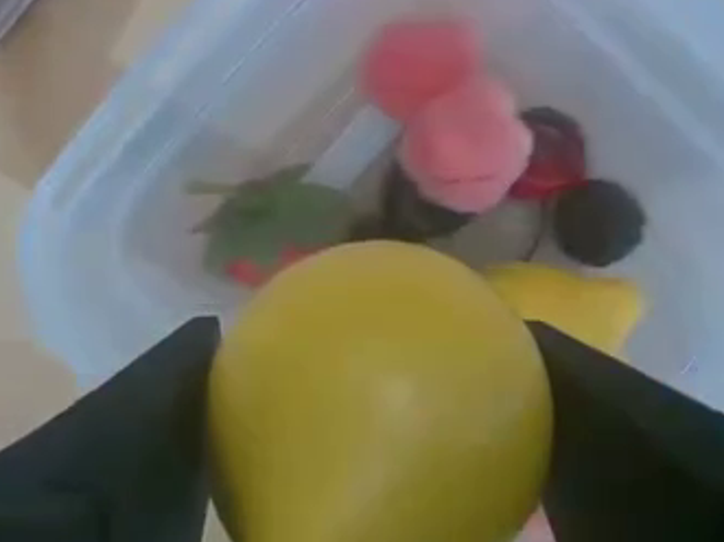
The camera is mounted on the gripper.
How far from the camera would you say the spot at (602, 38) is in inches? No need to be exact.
7 inches

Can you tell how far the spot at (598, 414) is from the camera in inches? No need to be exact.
3 inches

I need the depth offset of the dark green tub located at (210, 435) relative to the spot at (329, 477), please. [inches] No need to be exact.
not in this picture

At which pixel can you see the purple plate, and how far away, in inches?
no purple plate visible

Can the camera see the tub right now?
yes

